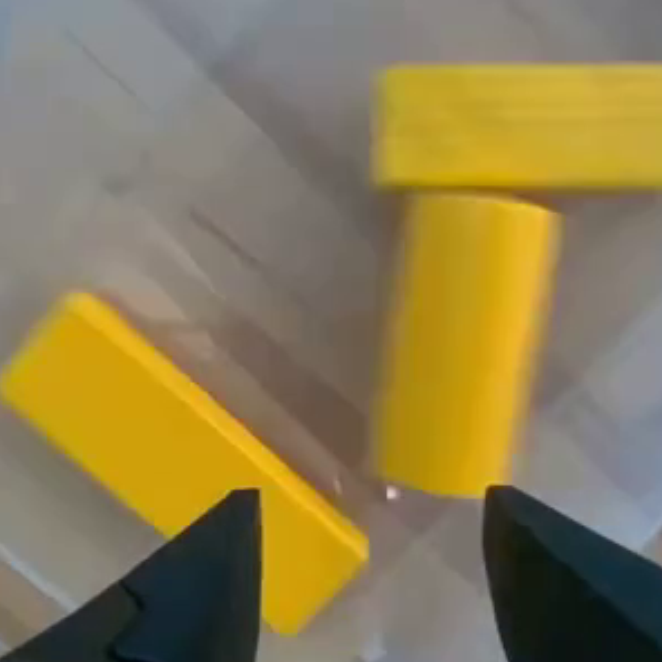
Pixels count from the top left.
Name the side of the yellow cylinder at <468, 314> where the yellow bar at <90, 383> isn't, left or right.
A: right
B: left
A
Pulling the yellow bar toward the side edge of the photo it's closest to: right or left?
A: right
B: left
B
